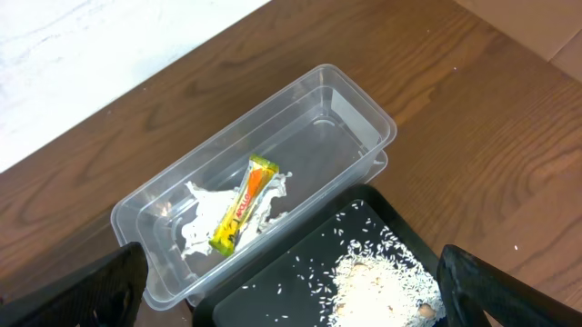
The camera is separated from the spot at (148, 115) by 503 mm.
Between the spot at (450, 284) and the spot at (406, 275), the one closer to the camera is the spot at (450, 284).
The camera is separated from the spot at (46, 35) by 394 mm.
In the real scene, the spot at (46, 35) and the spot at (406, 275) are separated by 564 mm, point to point.
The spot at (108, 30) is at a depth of 436 mm.
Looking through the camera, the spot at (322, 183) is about 414 mm away.
